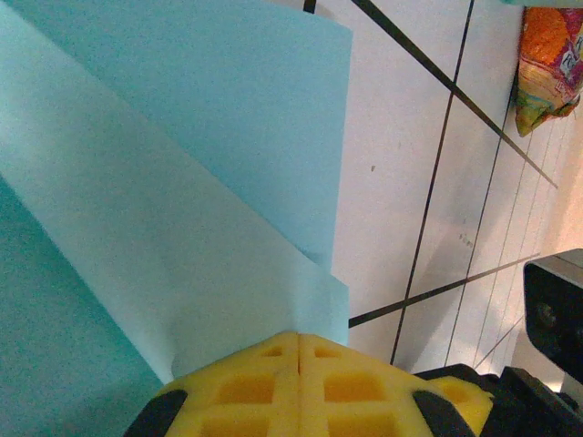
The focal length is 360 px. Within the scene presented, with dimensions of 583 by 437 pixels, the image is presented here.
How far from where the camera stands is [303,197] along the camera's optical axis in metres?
0.098

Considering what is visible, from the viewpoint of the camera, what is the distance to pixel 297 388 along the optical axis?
0.211 ft

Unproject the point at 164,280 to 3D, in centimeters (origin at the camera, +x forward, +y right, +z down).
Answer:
(6.4, -2.2, 1.1)

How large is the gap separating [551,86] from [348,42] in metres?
0.189

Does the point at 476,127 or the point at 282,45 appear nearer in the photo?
the point at 282,45

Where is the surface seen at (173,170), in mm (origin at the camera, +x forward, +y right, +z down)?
(62, -20, -9)

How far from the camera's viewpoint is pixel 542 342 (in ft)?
0.520

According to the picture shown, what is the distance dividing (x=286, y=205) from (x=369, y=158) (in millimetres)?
41

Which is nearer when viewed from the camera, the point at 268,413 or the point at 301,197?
the point at 268,413

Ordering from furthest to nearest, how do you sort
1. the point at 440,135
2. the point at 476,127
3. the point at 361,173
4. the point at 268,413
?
the point at 476,127
the point at 440,135
the point at 361,173
the point at 268,413

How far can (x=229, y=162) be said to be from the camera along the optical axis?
77 millimetres

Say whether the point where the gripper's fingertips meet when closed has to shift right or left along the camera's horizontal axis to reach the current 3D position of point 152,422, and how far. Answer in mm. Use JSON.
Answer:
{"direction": "left", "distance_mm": 22}

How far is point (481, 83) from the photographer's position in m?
0.183

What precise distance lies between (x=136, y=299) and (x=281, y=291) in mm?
35

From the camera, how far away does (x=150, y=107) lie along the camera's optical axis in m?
0.062

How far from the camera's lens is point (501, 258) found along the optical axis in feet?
1.057

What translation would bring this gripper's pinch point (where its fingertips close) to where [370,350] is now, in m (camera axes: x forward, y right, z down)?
(0.059, 0.033, 0.021)

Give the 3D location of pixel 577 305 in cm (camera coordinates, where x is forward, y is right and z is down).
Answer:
(13.4, 10.8, 3.2)

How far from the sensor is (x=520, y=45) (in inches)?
8.66

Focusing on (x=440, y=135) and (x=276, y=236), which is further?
(x=440, y=135)

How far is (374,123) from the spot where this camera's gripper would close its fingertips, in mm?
74

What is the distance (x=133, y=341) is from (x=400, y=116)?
110 millimetres

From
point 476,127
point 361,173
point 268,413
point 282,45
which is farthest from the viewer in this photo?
point 476,127

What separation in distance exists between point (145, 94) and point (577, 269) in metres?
0.160

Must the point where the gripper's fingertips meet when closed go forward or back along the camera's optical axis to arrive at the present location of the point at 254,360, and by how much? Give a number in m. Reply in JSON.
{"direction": "back", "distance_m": 0.019}

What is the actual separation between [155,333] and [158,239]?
17 mm

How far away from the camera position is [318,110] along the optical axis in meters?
0.095
